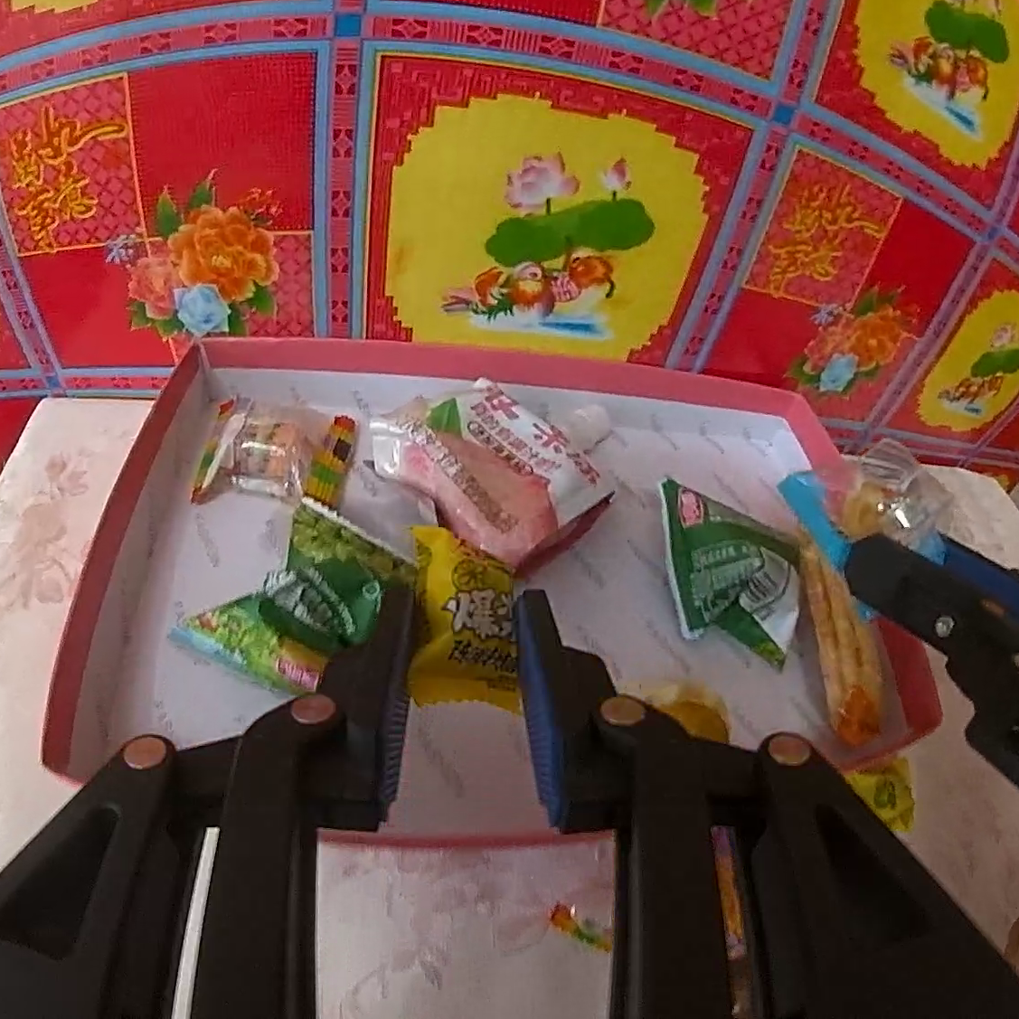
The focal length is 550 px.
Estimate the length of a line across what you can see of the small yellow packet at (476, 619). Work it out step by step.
Actual span ≈ 1.8 cm
Endpoints: (423, 618), (512, 620)
Apparent span = √((512 − 423)² + (620 − 618)²) = 89 px
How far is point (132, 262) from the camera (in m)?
0.173
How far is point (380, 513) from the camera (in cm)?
19.4
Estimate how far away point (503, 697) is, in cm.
10.7
